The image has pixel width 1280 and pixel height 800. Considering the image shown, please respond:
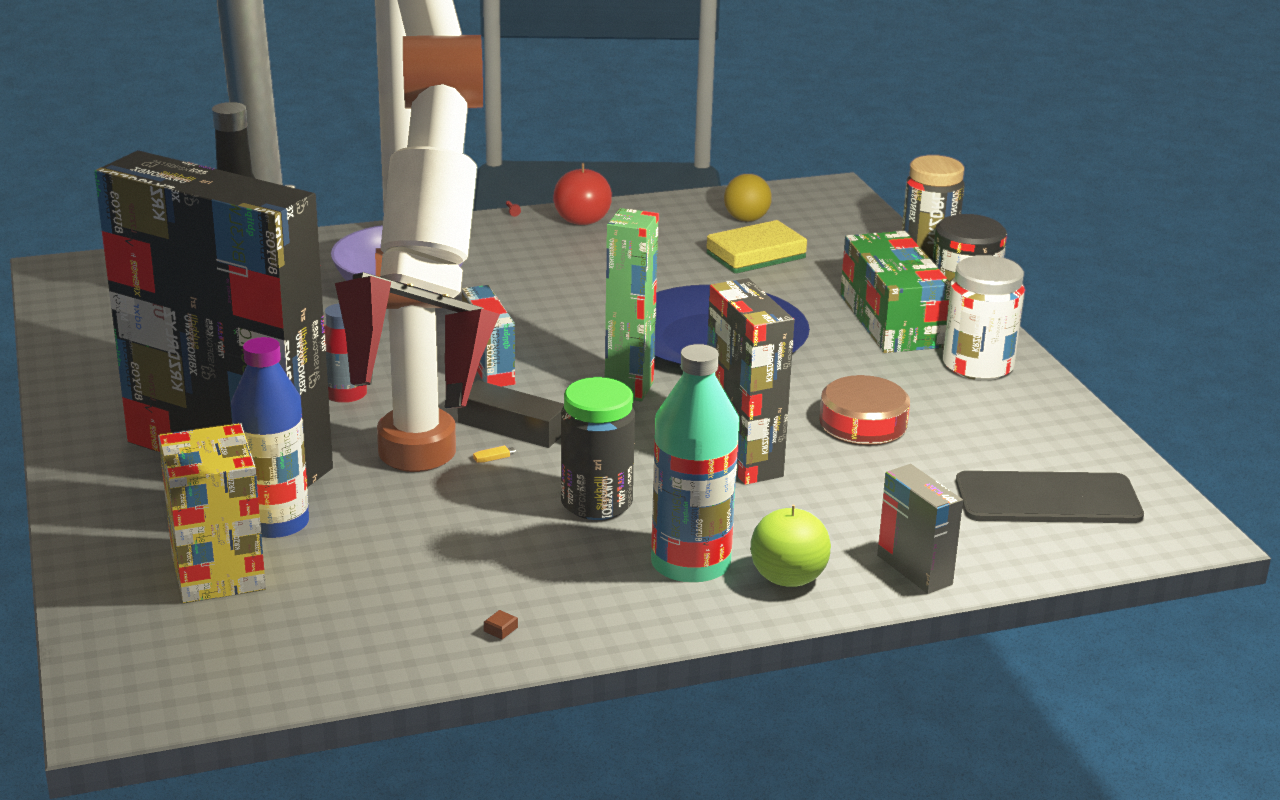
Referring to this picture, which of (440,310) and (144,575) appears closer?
(144,575)

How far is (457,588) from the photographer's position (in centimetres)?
159.5

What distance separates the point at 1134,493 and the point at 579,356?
575 millimetres

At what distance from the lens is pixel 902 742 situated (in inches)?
109.51

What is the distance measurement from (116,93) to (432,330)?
366.8cm

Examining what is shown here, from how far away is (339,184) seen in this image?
4.578m

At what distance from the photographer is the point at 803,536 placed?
61.98 inches

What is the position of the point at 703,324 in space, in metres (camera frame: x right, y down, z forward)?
(0.067, -0.080, 2.029)

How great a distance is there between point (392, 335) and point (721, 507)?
349mm

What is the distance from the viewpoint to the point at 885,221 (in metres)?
2.291

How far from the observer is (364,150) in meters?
4.775

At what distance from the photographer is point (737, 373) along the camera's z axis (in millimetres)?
1722

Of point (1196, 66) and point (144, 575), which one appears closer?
point (144, 575)

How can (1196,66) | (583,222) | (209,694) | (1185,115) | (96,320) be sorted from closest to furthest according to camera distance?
(209,694) → (96,320) → (583,222) → (1185,115) → (1196,66)

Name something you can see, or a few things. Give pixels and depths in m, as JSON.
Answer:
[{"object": "phone", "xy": [1049, 497], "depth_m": 1.728}, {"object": "block", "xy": [500, 624], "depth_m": 1.529}]

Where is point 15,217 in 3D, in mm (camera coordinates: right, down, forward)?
(-1425, -416, 4364)

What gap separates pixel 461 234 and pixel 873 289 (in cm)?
68.6

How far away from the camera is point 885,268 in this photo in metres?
1.998
